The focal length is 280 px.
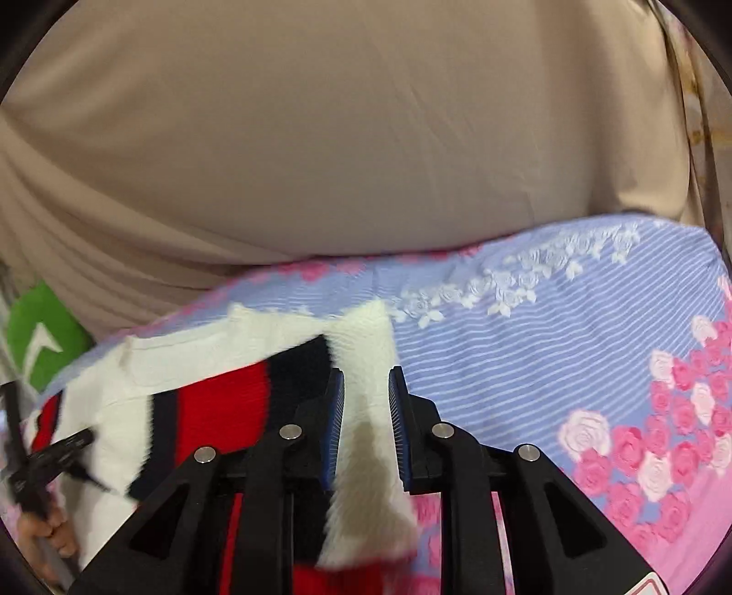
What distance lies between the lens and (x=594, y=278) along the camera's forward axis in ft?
0.615

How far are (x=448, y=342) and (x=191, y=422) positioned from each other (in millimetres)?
225

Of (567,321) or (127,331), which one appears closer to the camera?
(567,321)

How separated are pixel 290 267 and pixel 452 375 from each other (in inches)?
9.10

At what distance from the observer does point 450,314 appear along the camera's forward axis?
0.218m

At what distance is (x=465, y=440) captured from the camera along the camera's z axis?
75 mm

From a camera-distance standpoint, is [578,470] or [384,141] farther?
[384,141]

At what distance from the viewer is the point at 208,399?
209 mm

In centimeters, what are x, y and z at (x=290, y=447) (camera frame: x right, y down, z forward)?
(-2.3, 4.1, 7.4)

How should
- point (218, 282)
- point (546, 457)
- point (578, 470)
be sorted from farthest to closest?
point (218, 282) > point (578, 470) > point (546, 457)

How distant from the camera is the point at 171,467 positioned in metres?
0.166

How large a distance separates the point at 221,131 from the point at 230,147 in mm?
19

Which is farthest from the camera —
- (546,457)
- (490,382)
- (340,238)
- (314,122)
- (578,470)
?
(340,238)

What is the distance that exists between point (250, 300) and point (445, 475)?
279mm

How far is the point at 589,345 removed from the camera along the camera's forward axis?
0.522 ft

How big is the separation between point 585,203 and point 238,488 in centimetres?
40.1

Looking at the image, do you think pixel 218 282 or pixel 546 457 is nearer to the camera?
pixel 546 457

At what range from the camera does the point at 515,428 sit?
0.142 metres

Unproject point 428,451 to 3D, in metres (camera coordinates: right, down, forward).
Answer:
(0.018, 0.044, 0.077)

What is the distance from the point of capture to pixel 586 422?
0.413ft

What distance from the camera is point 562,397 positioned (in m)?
0.144

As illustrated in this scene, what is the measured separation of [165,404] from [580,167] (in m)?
0.511

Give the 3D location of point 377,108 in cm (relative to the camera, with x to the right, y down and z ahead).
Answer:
(0.8, -17.1, 20.2)
